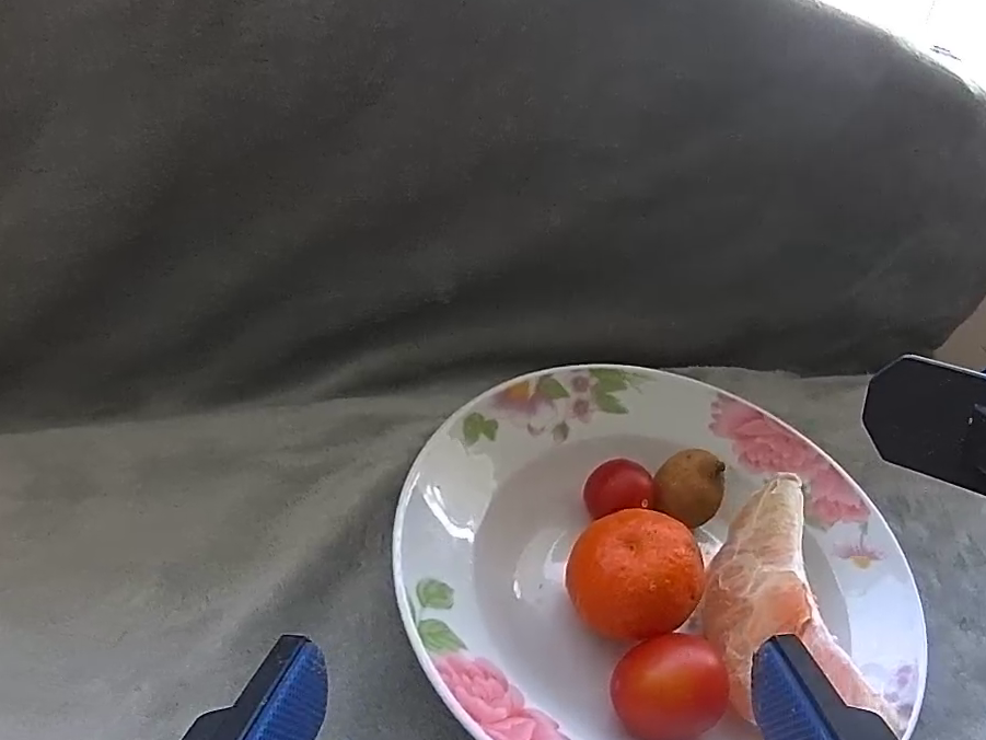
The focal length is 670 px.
As seen in the photo, which lies farther from the camera: the floral plate at pixel x=488, y=520 or the orange at pixel x=635, y=575?
Answer: floral plate
Judging by the image, how wide do you think the orange at pixel x=635, y=575 is, in millimetres? Just the number.
Answer: 40
depth of the grey fleece blanket at pixel x=239, y=174
(in millimetres) Just the number.
Answer: 204
